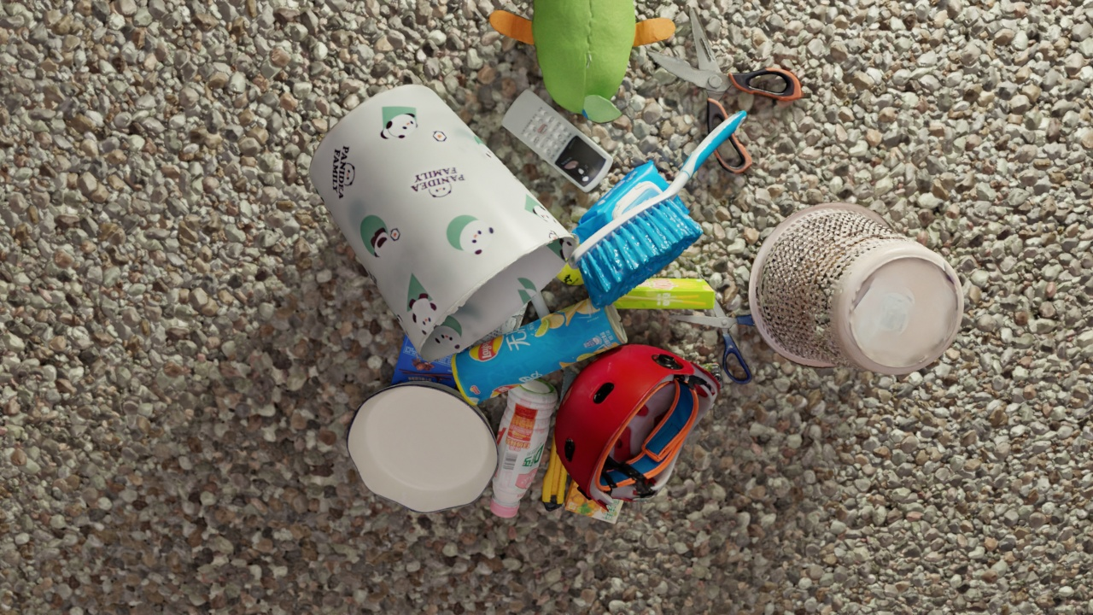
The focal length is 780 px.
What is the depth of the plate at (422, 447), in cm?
106.8
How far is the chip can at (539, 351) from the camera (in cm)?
97.0
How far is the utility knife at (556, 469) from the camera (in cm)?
110.5
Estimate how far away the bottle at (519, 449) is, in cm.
108.2
